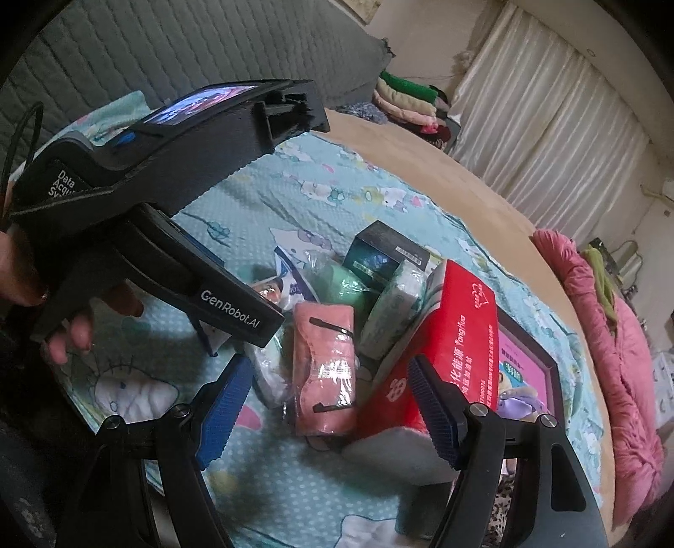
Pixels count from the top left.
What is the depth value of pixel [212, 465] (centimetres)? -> 12.4 cm
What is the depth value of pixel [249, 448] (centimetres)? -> 13.9 cm
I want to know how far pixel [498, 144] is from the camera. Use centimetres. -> 196.5 cm
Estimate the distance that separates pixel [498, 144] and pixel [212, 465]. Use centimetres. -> 301.3 cm
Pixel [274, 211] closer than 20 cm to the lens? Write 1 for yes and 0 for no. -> 0
